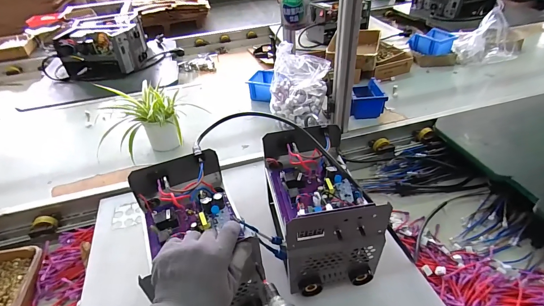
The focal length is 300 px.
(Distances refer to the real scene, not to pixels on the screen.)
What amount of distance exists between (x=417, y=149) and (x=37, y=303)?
960 millimetres

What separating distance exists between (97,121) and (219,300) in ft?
2.97

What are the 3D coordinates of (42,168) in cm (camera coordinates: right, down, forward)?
(-88.6, 6.0, 116.0)

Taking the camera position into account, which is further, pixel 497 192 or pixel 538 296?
pixel 497 192

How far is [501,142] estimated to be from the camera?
0.76 m

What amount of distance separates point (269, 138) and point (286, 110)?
0.27 m

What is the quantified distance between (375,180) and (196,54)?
121.3cm

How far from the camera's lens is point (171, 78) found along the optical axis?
4.031ft

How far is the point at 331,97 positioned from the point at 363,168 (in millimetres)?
214

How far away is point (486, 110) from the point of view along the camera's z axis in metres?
0.91

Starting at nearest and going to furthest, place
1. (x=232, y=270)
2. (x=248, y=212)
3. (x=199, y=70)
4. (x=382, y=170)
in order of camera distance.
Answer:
(x=232, y=270) < (x=248, y=212) < (x=382, y=170) < (x=199, y=70)

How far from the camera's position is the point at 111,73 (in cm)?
130.9

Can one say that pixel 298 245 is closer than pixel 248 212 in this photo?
Yes

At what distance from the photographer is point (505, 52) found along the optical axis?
109.8 centimetres

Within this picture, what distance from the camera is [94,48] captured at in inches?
47.94

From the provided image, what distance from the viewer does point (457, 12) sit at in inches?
59.85

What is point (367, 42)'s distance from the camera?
1.17 metres

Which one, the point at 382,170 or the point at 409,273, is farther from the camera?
the point at 382,170

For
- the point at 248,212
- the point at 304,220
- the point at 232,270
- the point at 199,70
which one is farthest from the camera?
the point at 199,70

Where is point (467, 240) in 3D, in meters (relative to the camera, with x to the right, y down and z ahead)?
(0.425, 0.190, 0.654)

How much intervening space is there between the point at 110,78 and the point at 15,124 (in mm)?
381

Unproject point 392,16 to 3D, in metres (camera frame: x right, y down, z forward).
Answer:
(0.707, -0.801, 1.767)

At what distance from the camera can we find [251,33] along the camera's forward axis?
168.2 cm
